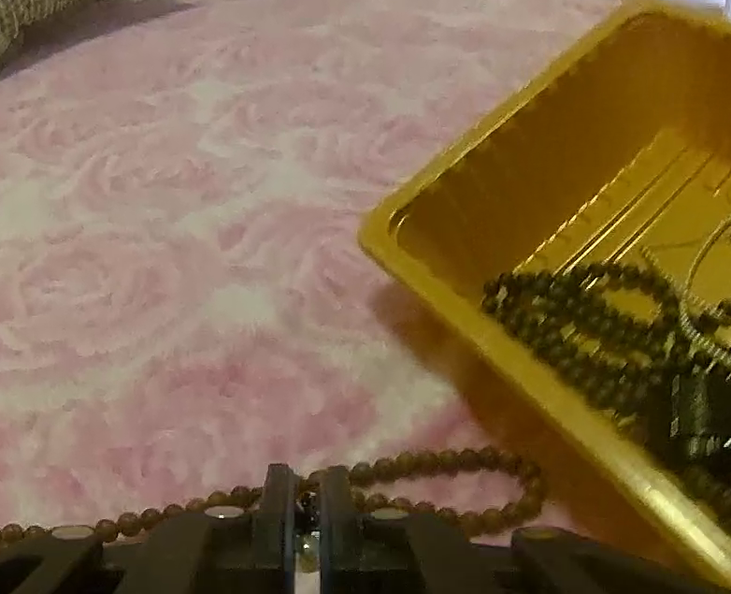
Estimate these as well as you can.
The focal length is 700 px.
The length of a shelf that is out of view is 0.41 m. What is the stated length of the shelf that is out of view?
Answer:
0.41 m
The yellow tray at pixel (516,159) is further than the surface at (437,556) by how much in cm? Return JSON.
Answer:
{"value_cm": 23.4}
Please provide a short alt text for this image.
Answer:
A gripper over a brown beaded strand beside a yellow tray on pink floral fabric.
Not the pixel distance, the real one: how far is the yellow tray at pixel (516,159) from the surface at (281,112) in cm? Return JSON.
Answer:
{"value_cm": 23.2}
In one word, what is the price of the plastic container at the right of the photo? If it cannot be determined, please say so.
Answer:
Unknown
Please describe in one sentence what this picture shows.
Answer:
A dark gripper is positioned over a strand of brown beads on a pink and cream floral fabric, beside a yellow tray holding dark beaded strands and other items.
